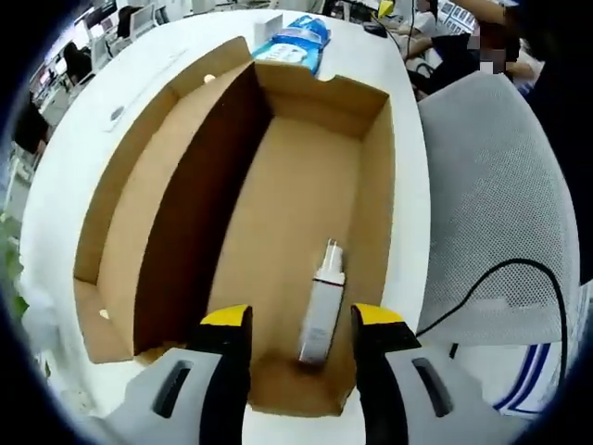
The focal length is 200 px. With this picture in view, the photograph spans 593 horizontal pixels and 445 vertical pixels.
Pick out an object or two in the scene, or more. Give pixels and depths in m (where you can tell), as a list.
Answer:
- white table (56, 176)
- blue wipes pack (295, 42)
- grey mesh chair (491, 195)
- box lid (139, 204): 0.124 m
- open shoe box (278, 199): 0.210 m

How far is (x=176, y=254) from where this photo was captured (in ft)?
0.423

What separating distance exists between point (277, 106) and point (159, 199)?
0.183 metres

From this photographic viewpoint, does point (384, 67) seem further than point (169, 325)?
Yes

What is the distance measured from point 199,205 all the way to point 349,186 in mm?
165

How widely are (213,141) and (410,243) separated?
249 millimetres

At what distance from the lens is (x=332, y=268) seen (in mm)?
173

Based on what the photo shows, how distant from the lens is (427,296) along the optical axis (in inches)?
8.49

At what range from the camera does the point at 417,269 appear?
8.49 inches

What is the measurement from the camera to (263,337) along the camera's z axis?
0.170 meters

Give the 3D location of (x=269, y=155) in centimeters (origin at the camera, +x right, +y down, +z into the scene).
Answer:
(-4.1, -7.8, 22.2)

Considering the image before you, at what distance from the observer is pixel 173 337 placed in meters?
0.121

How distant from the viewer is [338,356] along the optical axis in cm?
13.2

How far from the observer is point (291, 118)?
23.6cm

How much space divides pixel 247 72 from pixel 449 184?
0.311m

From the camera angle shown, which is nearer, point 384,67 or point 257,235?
point 257,235

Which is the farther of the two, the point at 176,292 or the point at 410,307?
the point at 410,307

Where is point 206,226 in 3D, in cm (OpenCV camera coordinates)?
(-9.2, 0.6, 17.0)
